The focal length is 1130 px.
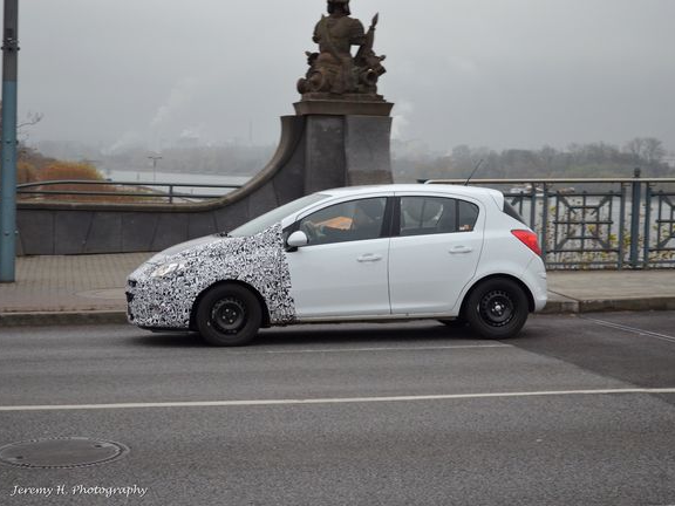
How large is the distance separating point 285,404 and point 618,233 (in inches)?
430

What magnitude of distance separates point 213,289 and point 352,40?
1059 cm

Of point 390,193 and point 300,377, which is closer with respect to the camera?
point 300,377

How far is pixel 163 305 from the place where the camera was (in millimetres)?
11406

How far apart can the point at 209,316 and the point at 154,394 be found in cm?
265

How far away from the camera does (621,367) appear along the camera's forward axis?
407 inches

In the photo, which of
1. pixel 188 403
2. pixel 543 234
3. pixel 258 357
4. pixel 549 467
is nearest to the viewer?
pixel 549 467

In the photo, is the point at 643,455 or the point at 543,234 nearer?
the point at 643,455

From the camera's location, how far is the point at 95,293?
15.6 meters

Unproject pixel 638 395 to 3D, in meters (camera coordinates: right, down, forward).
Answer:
(2.38, 1.13, 8.96)

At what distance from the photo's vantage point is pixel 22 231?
67.3 feet

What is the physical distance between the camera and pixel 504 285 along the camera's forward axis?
40.3 ft

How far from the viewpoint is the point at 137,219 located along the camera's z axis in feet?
69.1

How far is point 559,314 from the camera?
14.7 meters

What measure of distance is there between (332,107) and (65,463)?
1484 cm

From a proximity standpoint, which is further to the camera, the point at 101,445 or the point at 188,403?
the point at 188,403

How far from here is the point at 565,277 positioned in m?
17.5

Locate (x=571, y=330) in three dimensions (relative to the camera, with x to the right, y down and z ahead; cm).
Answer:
(269, 90, 1305)

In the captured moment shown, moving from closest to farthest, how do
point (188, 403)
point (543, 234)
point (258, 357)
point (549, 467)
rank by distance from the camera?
point (549, 467) < point (188, 403) < point (258, 357) < point (543, 234)

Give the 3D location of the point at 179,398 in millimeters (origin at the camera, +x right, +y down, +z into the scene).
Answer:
(-1217, 1126, 8750)

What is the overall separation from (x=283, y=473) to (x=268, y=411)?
1810 mm

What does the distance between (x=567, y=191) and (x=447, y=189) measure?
19.3 feet

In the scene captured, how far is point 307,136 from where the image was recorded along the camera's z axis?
2103 centimetres
